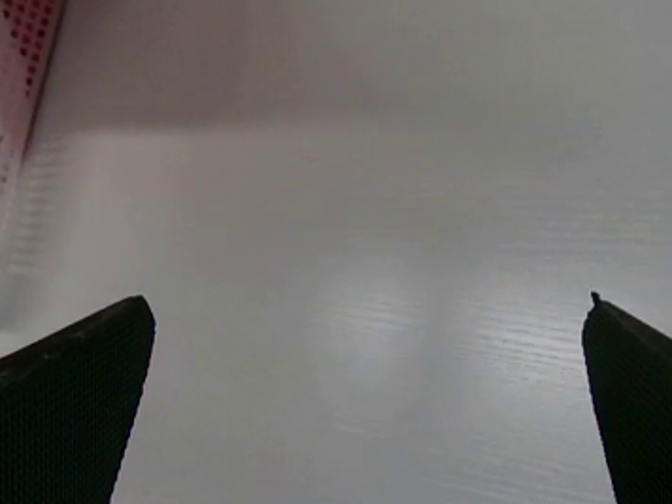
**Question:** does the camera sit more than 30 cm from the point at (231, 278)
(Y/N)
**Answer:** Y

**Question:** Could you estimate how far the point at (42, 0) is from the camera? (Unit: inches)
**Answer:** I'd say 24.7 in.

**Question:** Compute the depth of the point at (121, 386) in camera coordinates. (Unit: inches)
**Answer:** Close to 5.5 in.

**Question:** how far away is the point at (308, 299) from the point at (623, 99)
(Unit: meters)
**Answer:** It's about 0.221 m.

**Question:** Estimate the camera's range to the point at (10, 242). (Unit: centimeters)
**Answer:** Roughly 64.1 cm from the viewpoint.

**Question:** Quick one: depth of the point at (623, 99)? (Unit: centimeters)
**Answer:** It's about 37.7 cm away.

